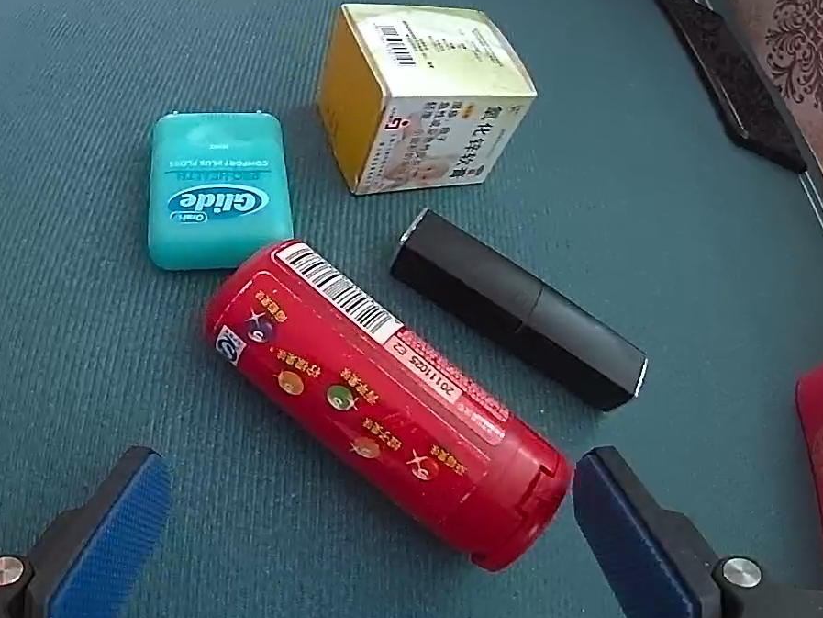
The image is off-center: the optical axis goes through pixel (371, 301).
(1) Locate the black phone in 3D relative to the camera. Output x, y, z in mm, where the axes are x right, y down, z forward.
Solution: (238, -124, 282)
